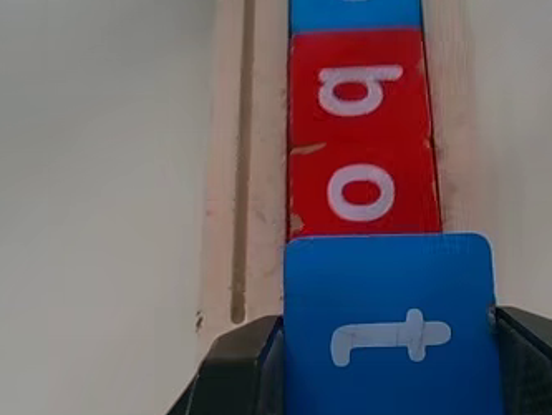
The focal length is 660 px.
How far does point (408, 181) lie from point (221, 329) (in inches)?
1.93

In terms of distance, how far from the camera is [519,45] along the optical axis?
0.506 feet

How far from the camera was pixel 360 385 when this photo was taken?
0.090m

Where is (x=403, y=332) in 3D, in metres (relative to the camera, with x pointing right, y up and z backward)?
(0.018, -0.018, -0.092)

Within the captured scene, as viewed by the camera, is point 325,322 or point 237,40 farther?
point 237,40

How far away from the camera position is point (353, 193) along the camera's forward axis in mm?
135

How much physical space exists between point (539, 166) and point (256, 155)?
0.063 meters

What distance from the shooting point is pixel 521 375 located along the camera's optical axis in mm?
80

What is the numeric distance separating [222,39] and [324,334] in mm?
99

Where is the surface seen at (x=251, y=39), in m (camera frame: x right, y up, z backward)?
(-0.006, 0.041, -0.168)

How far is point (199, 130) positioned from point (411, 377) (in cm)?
8.8

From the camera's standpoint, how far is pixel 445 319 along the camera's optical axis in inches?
3.64

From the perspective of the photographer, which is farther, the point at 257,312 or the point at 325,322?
the point at 257,312

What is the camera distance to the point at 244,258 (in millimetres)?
140

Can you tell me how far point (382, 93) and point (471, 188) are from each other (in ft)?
0.095

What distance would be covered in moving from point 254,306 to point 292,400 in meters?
0.044

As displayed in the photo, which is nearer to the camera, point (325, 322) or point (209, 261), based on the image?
point (325, 322)

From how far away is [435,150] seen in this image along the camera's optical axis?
14.0 centimetres

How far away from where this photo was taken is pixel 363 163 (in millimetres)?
138

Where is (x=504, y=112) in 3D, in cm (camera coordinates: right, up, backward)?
(5.1, 2.2, -14.5)

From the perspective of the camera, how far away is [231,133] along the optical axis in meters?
0.156
